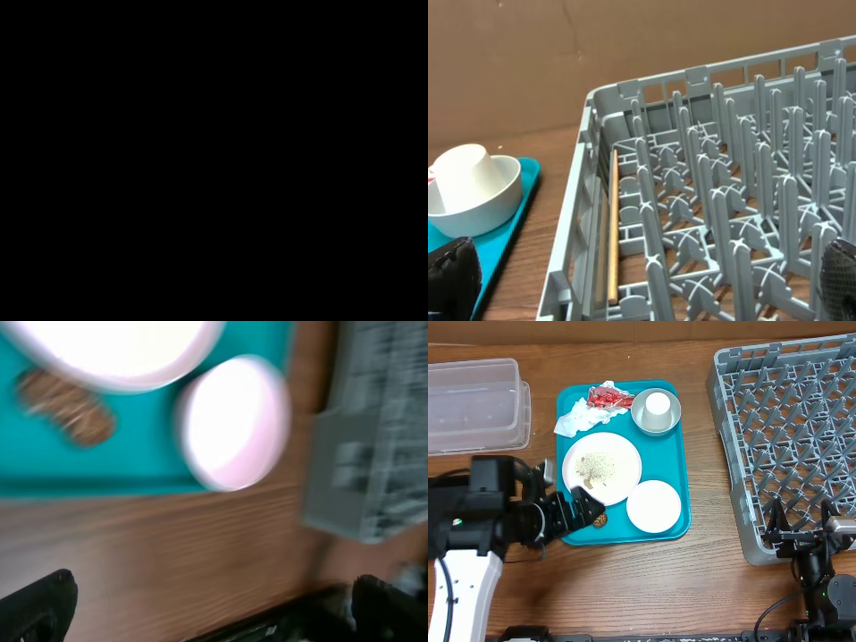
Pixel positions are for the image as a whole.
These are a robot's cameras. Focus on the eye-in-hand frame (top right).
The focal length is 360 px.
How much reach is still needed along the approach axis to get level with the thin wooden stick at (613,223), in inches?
Close to 8.4 in.
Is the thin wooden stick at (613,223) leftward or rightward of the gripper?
Left!
